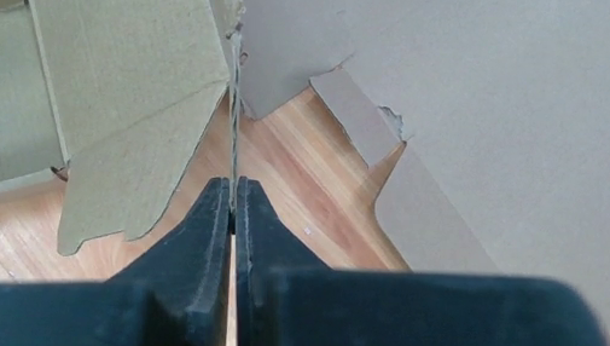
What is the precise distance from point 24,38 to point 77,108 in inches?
3.73

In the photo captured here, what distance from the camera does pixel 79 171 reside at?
0.20 metres

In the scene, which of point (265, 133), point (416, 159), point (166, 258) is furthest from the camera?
point (416, 159)

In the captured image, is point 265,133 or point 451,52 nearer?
point 265,133

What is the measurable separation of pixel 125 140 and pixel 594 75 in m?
0.31

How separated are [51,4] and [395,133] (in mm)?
201

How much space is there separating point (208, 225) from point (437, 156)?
23.9 centimetres

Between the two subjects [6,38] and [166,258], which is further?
[6,38]

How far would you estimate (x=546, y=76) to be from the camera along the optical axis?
13.76 inches

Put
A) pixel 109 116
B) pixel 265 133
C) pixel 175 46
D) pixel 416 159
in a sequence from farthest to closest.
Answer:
1. pixel 416 159
2. pixel 265 133
3. pixel 109 116
4. pixel 175 46

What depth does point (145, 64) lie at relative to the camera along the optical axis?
0.555 ft

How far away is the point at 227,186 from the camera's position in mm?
135

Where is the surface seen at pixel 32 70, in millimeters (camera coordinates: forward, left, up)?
(258, 147, 55)

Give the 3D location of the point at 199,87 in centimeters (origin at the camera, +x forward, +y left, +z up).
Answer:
(15.3, 3.2, 2.6)

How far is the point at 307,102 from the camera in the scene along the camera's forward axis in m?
0.30

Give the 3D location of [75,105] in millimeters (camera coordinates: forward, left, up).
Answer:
(202, 95, 27)

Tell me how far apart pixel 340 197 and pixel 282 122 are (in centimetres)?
5.4

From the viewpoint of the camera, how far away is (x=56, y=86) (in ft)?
0.69

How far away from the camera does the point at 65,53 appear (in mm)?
201

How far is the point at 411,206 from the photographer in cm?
30.1

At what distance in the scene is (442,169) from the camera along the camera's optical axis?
0.32 meters

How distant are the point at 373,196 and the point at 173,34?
18.1 cm
